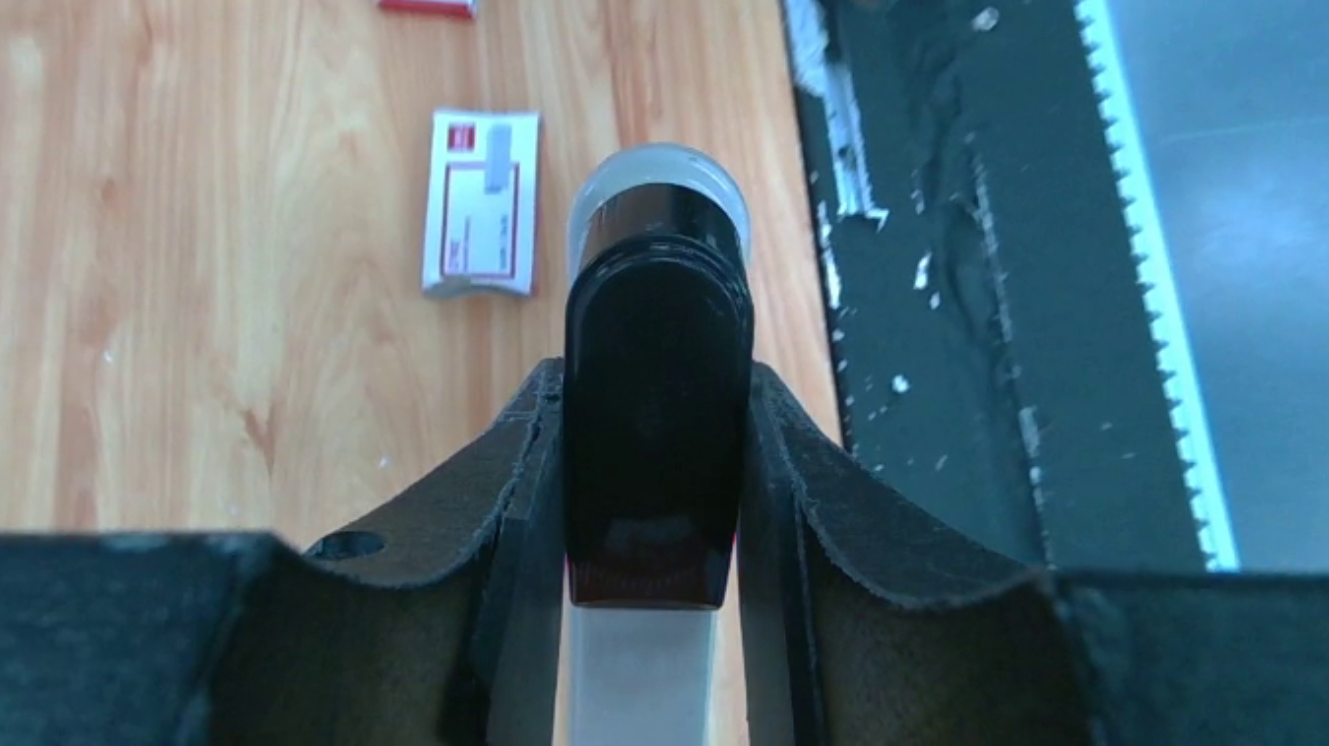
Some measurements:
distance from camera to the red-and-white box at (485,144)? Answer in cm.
31.1 centimetres.

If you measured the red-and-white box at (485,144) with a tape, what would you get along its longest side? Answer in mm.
My estimate is 65 millimetres.

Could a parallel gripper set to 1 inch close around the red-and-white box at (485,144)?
nope

